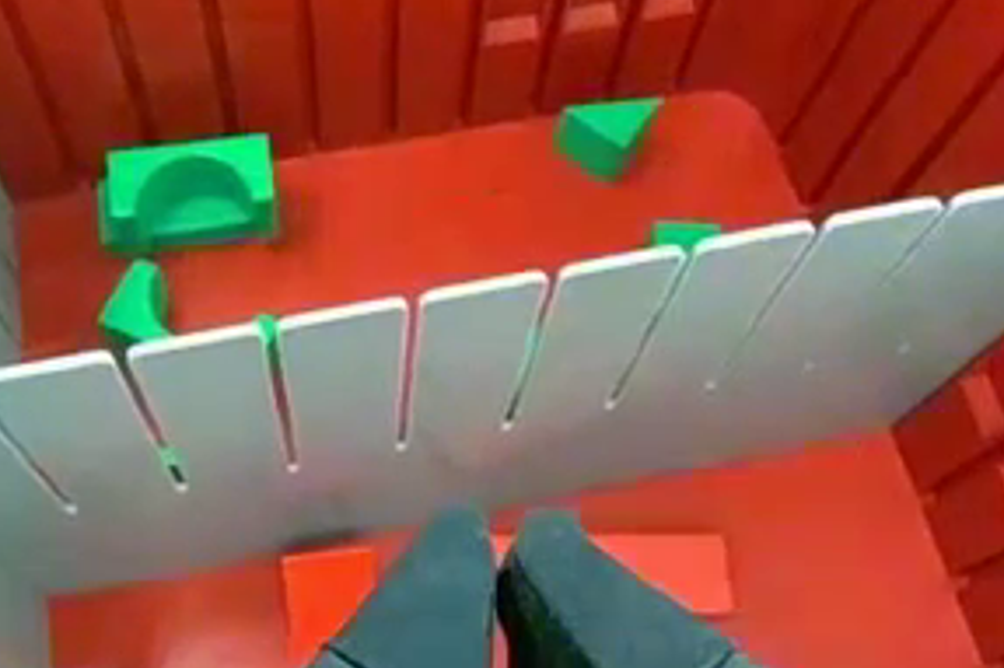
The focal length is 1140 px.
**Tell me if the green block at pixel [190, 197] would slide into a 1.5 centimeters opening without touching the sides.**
no

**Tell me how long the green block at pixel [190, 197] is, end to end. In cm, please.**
roughly 5.3 centimeters

